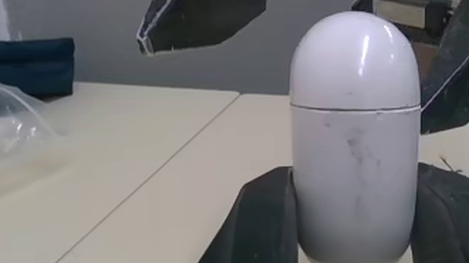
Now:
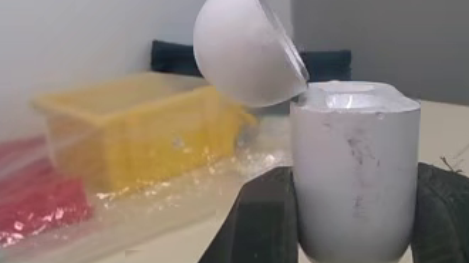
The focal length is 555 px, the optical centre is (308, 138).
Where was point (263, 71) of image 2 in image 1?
moved
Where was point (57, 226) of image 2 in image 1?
out of view
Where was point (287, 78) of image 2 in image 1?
moved
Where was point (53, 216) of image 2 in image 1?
out of view
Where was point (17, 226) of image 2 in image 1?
out of view
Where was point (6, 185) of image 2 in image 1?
out of view
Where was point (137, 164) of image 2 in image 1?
out of view
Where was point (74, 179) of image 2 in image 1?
out of view
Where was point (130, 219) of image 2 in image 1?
out of view
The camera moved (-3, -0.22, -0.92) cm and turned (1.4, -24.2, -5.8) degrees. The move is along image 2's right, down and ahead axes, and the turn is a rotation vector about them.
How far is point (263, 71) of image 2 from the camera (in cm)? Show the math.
Match in image 1: it moved, so can't triangulate
Depth ≈ 8.9 cm
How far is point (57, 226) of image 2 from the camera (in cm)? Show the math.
Match in image 1: out of view, so can't triangulate
Depth ≈ 42.7 cm
